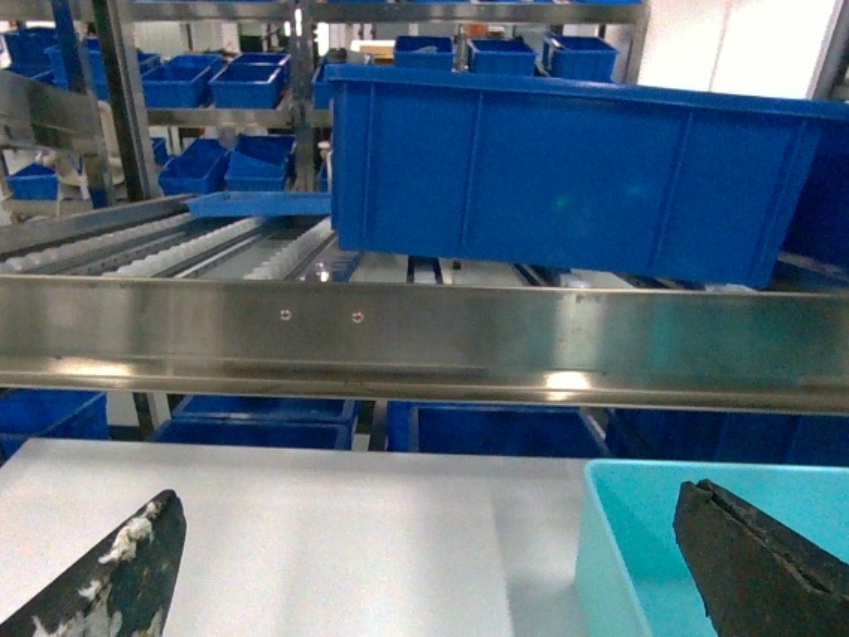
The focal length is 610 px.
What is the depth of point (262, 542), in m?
0.48
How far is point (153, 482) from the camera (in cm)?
54.8
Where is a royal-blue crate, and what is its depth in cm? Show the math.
Position in the image: (680, 187)
Endpoints: (334, 154), (798, 195)
Size in the image = sqrt((798 - 334)^2 + (195 - 154)^2) = 466 px
Physical size: about 44.1 cm
Distance from the camera = focal length * physical size / size in the image = 610 * 44.1 / 466 = 57.7 cm
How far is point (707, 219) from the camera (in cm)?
59.0
